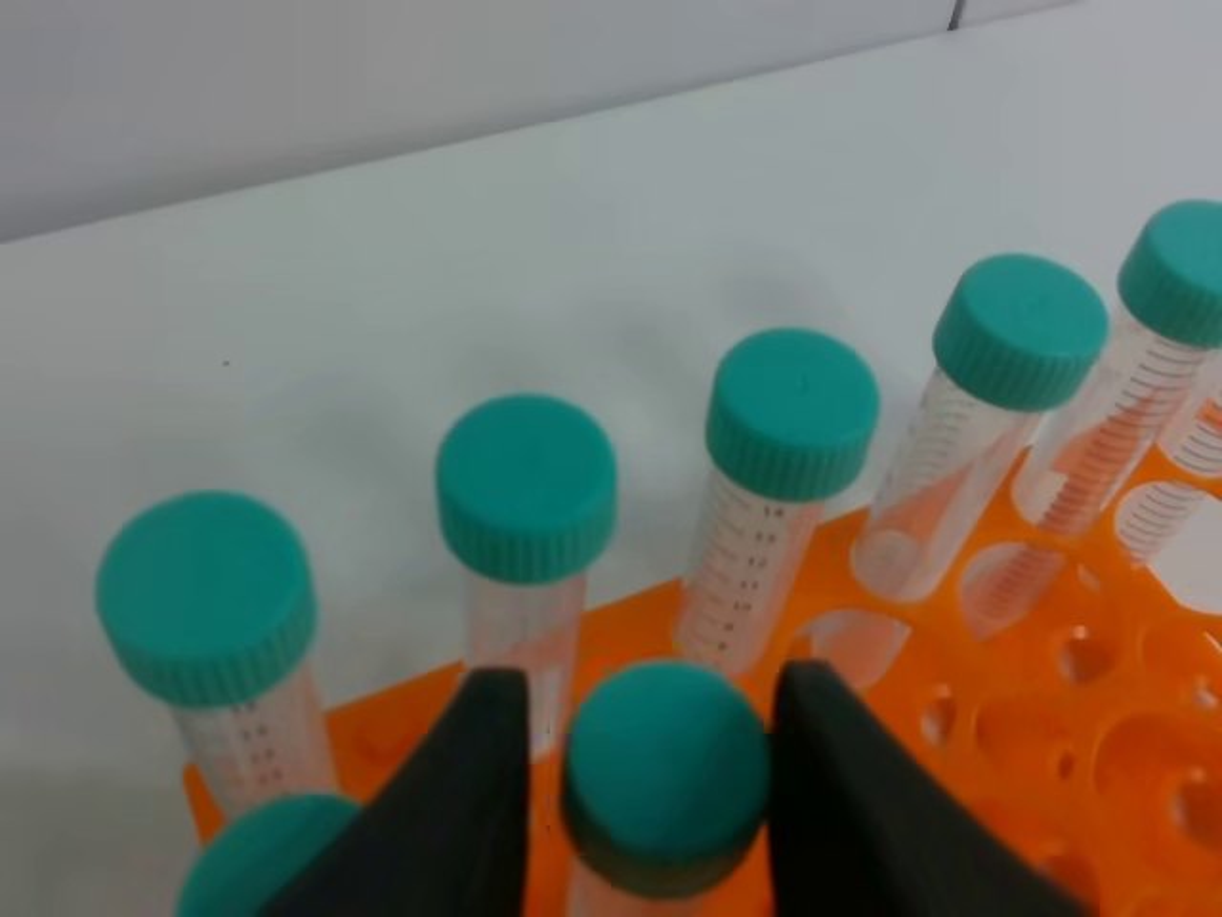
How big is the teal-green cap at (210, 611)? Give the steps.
Physical size ≈ 2.3 cm
Edge pixels: (173, 499), (241, 702)
Size in the image = √((241 − 173)² + (702 − 499)²) = 214 px
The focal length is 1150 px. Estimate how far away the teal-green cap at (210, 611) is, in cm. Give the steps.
Distance = focal length × physical size ÷ size in the image = 1150 × 2.3 ÷ 214 = 12.4 cm
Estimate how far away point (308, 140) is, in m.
0.343
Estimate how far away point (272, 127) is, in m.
0.333
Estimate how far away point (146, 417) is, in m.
0.286
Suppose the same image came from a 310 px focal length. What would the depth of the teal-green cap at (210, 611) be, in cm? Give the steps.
Distance = focal length × physical size ÷ size in the image = 310 × 2.3 ÷ 214 = 3.3 cm
